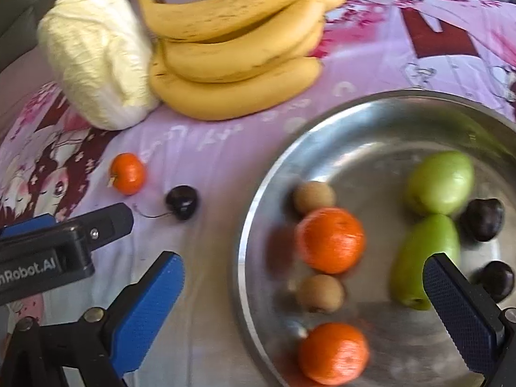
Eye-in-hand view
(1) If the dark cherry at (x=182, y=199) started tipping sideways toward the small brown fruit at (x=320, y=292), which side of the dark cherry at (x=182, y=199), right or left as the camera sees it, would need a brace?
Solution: Right
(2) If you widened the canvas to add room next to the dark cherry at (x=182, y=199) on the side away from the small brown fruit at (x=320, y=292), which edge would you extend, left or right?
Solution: Left
